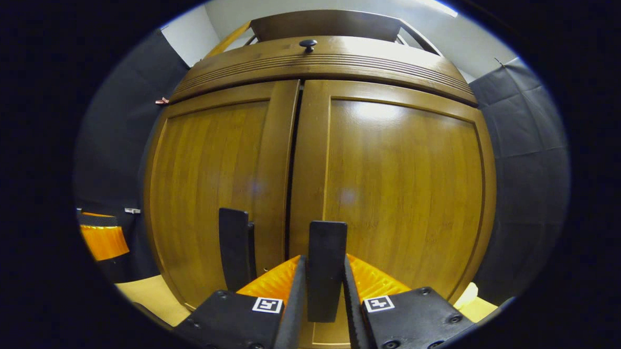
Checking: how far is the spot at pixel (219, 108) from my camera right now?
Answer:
19.2 centimeters
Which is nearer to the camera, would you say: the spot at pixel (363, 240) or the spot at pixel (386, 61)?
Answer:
The spot at pixel (363, 240)
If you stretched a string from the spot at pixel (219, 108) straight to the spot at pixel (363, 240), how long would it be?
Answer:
25.6 centimeters
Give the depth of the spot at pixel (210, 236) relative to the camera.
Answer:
16.7 centimeters
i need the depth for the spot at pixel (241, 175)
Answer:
17.2 centimeters
